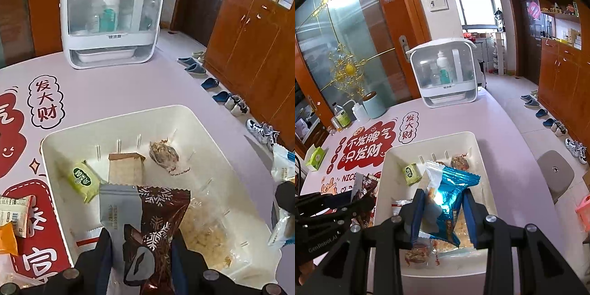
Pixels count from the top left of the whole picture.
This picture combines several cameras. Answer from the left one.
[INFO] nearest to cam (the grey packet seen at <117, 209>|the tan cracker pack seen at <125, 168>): The grey packet
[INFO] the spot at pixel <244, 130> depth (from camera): 1632 millimeters
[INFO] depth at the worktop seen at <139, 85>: 519 millimeters
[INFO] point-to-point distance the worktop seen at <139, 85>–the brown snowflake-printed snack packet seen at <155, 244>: 466 millimeters
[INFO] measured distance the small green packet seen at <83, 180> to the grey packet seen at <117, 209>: 220 millimeters
